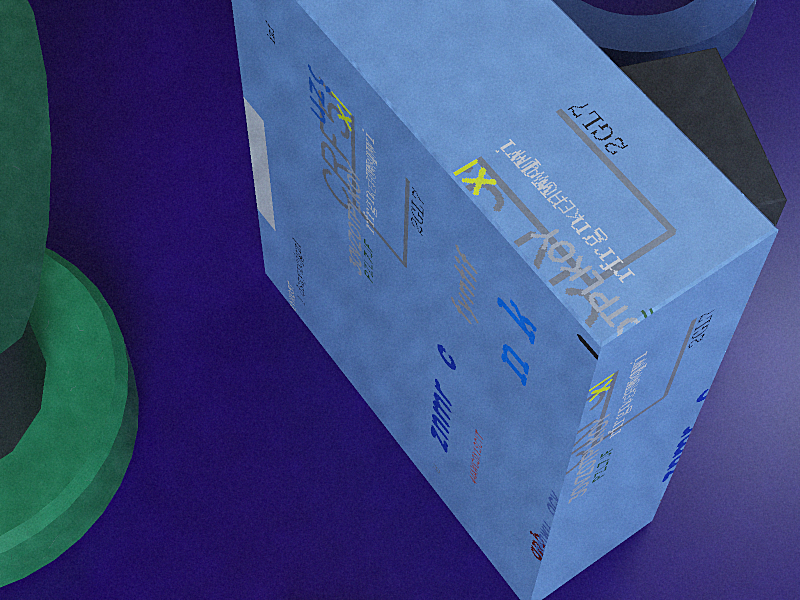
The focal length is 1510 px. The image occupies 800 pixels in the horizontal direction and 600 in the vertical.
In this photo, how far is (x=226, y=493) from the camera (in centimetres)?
54.2

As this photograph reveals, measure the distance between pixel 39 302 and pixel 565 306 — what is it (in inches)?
9.73

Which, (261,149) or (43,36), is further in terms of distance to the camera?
(43,36)

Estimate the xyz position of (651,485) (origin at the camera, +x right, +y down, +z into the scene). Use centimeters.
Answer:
(8.2, 6.1, 49.5)

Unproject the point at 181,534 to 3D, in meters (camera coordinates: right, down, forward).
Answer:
(-0.077, 0.083, 0.534)

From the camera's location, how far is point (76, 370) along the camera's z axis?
526mm

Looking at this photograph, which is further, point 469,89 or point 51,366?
point 51,366

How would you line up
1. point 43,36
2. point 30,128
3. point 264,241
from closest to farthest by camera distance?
point 30,128
point 264,241
point 43,36

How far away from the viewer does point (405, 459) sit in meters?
0.550

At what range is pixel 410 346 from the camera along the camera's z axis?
47.8cm

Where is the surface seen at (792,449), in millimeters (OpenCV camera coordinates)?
(144, 55, 554)

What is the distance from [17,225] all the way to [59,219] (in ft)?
0.609

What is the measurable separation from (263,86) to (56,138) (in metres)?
0.181

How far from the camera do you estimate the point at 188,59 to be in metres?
0.638

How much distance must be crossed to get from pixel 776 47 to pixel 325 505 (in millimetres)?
281

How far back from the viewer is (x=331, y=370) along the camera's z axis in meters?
0.567

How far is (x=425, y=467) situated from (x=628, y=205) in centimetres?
19.1

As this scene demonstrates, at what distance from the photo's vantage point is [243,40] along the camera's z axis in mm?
459

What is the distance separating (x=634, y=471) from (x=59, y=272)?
0.220 meters

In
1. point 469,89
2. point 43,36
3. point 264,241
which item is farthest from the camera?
point 43,36

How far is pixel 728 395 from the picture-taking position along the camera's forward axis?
564 millimetres

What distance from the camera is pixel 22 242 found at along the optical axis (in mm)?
421
